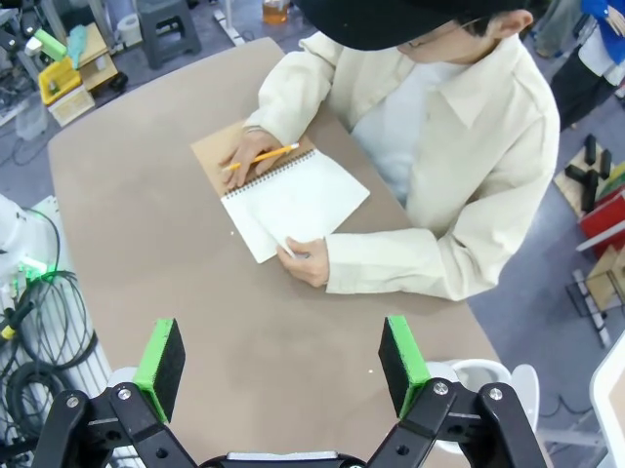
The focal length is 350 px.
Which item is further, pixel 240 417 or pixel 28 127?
pixel 28 127

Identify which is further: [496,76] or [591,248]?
[591,248]

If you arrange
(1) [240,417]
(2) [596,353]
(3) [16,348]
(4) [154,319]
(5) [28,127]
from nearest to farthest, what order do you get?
(1) [240,417], (4) [154,319], (3) [16,348], (2) [596,353], (5) [28,127]

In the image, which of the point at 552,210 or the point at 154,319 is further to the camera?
the point at 552,210

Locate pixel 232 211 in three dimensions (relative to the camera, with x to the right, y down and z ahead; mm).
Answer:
(-141, -55, 612)

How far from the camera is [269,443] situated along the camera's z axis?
0.49m

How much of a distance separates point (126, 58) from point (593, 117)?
11.284 feet

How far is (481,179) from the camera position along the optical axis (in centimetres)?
48.6

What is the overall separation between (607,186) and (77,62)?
3190 millimetres

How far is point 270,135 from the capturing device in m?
0.61

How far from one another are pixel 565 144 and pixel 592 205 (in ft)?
1.57

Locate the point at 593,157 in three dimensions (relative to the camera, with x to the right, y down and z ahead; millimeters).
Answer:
(1874, -569, 1796)

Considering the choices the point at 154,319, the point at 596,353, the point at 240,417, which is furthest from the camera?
the point at 596,353

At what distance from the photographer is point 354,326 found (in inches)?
22.21

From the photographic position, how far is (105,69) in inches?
63.27

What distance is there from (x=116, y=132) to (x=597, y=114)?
3.18m

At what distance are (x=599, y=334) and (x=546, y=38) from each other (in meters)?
2.23

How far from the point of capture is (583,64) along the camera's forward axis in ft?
3.58

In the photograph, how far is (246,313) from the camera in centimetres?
55.7

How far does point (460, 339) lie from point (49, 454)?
0.61 meters

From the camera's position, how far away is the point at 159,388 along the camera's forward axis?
10.3 cm

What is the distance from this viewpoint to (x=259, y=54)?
75.2 centimetres

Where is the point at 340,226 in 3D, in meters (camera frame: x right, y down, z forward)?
(0.048, -0.027, 0.619)
